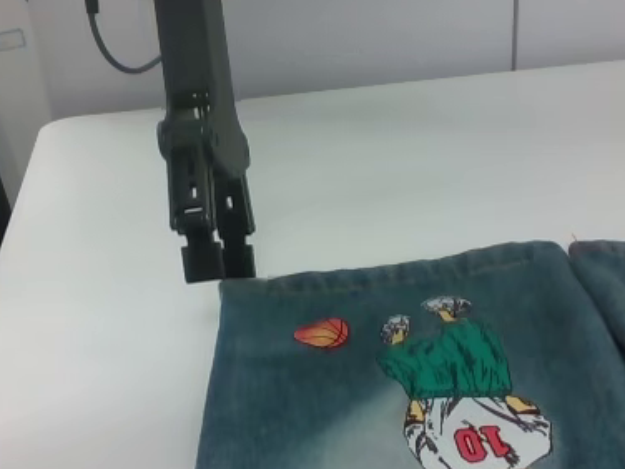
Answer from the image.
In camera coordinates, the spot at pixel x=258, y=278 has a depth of 55.0 cm.
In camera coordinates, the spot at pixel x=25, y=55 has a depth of 151.6 cm.
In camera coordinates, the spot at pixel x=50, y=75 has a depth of 82.0 cm.
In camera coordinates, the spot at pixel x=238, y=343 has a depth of 49.4 cm.
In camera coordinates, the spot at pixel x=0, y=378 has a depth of 48.4 cm.
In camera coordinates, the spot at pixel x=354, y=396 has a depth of 45.1 cm.
